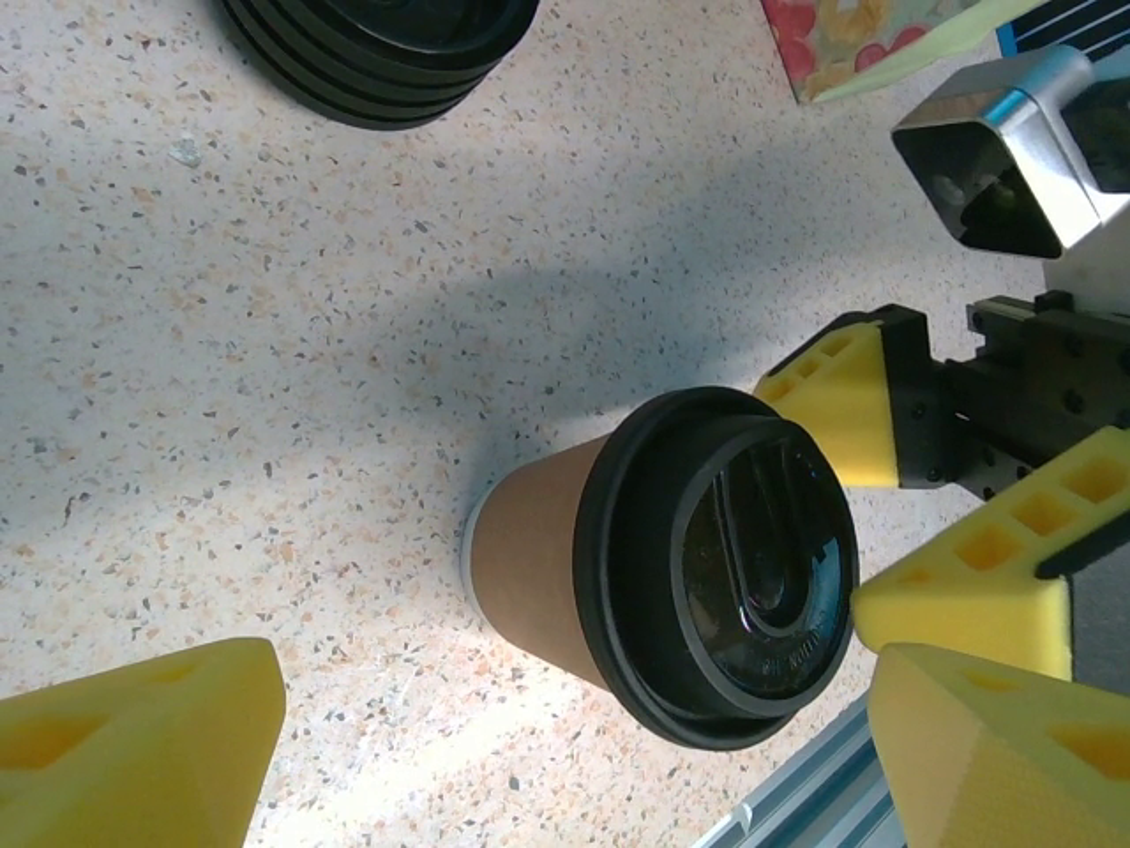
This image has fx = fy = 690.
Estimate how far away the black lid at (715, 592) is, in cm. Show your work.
True size ≈ 8.6 cm
Edges: (715, 389), (715, 748)
Size in the image = 748 - 389 = 359 px
Depth = focal length × true size / size in the image = 690 × 8.6 / 359 = 16.5 cm
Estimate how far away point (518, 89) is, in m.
0.27
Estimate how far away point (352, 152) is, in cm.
22.7
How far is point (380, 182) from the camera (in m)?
0.23
